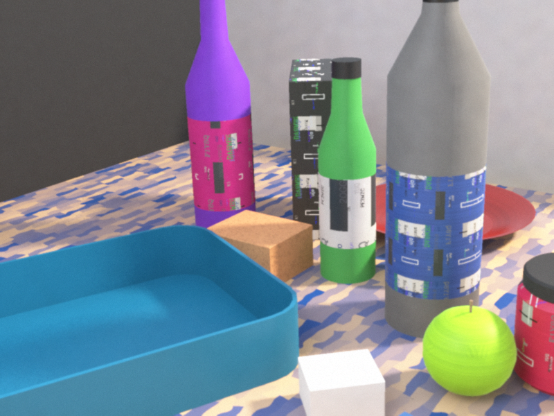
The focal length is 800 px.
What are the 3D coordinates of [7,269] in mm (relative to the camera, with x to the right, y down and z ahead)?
(-263, 60, 783)

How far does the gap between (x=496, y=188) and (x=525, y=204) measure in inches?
2.65

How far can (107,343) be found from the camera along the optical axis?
0.737m

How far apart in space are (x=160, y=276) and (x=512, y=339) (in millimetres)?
397

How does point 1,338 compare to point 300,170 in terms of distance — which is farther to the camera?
point 300,170

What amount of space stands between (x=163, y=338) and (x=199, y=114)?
0.289 meters

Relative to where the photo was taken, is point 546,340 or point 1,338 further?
point 1,338

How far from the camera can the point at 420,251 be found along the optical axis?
0.703 metres

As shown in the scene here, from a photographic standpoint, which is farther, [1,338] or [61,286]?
[61,286]

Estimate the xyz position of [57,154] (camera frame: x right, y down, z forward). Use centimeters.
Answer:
(-33.1, -8.1, 120.6)

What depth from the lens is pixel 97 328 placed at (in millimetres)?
766

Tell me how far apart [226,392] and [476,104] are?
0.313 metres

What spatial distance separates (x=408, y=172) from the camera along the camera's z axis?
2.252ft

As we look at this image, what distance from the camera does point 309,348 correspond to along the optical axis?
721 millimetres

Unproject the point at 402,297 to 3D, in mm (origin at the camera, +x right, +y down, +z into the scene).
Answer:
(115, 82, 729)

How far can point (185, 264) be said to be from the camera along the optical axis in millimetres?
872

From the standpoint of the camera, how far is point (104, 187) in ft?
3.902

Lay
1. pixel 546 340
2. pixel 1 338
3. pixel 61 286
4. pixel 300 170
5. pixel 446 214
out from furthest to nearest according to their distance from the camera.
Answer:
pixel 300 170 → pixel 61 286 → pixel 1 338 → pixel 446 214 → pixel 546 340

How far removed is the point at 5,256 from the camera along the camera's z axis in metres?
0.952

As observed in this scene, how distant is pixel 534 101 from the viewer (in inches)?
43.74

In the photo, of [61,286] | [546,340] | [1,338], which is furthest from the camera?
[61,286]

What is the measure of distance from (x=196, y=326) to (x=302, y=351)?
0.364 feet

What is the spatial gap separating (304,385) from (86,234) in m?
0.481
